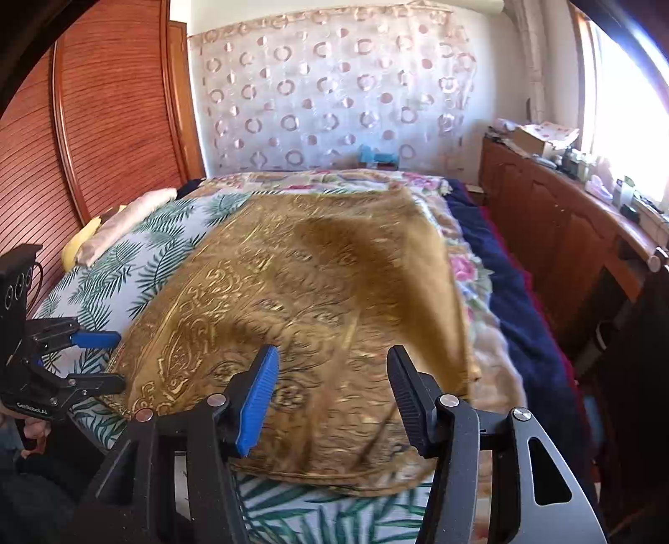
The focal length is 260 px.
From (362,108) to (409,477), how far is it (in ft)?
6.839

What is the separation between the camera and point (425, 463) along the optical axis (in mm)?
106

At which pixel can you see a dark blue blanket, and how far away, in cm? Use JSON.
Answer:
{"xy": [511, 270], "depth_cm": 64.0}

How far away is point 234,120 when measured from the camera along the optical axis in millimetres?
1716

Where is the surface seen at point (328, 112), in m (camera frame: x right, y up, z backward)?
(-0.055, 1.306, -1.657)

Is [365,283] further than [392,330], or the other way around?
[365,283]

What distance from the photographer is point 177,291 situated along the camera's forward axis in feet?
0.593

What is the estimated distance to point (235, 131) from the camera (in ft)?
5.841

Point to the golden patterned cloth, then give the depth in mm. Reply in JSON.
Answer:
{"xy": [318, 301], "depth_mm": 187}

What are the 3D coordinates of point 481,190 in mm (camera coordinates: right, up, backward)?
(1173, 760, -1746)

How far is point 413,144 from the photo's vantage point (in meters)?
1.730

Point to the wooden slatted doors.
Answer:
(105, 117)

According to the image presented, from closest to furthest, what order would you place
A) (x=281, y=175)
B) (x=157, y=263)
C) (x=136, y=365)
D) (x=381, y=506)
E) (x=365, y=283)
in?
(x=381, y=506) → (x=136, y=365) → (x=365, y=283) → (x=157, y=263) → (x=281, y=175)

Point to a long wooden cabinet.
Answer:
(556, 222)

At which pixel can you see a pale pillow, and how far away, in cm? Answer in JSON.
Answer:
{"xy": [126, 218], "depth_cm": 36.9}

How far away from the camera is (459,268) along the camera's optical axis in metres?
0.664

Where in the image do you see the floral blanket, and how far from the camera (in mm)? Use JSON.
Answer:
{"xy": [464, 268], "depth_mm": 664}

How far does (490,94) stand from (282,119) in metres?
1.682

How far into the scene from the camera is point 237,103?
5.306ft

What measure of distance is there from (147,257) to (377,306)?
289 millimetres

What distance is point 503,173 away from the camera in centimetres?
139.4

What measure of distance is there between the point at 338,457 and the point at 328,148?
2.091 m
